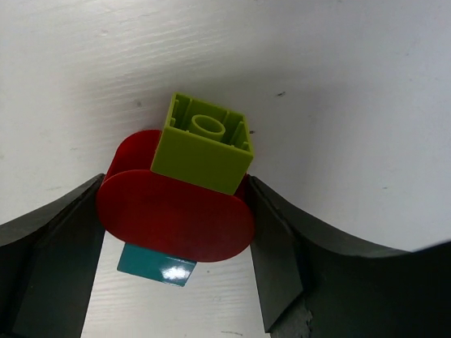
**How far away does the green brick near column 204, row 149 sit from the point where this was shot?**
Roughly 10.5 centimeters

**need width of the green brick near column 204, row 149**
Roughly 3.1 centimeters

